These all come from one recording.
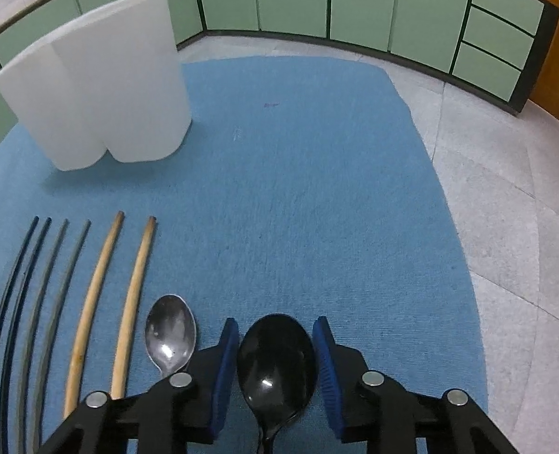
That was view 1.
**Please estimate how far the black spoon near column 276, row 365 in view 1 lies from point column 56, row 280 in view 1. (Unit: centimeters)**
16.2 centimetres.

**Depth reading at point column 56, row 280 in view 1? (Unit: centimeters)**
15.0 centimetres.

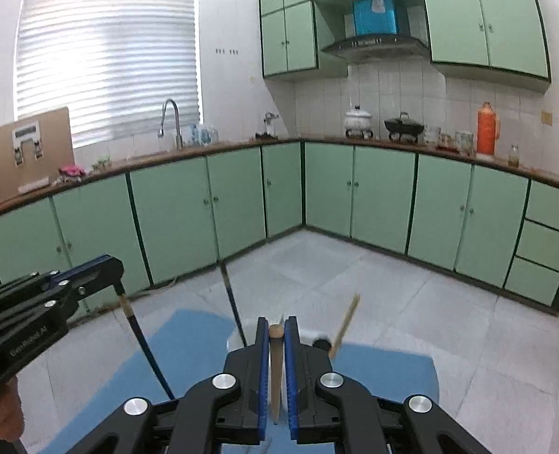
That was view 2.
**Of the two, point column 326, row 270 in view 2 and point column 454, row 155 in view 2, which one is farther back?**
Point column 326, row 270 in view 2.

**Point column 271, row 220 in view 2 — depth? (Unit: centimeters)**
219.7 centimetres.

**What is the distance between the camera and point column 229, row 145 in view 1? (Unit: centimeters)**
20.7 centimetres.

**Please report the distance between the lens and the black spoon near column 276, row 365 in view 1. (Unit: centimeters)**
9.6 centimetres.

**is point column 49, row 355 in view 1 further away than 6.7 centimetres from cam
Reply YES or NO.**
YES.

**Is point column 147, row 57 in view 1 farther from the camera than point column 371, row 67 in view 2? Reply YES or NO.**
NO.

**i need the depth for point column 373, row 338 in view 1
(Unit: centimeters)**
12.6 centimetres.

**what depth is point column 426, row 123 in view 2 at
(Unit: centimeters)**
196.7 centimetres.

